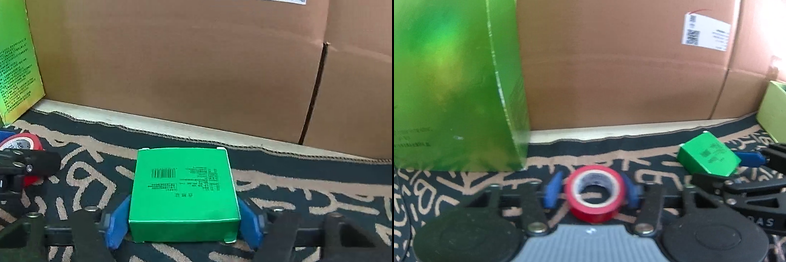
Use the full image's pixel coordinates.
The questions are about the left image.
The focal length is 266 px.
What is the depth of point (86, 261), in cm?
6.1
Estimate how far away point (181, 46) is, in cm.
19.7
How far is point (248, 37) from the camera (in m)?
0.178
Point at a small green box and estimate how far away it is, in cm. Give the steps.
Location: (184, 196)
Edges: (132, 194), (236, 194)
Span in pixels = 236 - 132 = 104 px
True span: about 5.3 cm
Depth = focal length * true span / span in pixels = 266 * 5.3 / 104 = 13.6 cm
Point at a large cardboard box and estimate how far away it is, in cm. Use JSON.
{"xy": [186, 52], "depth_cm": 19.8}
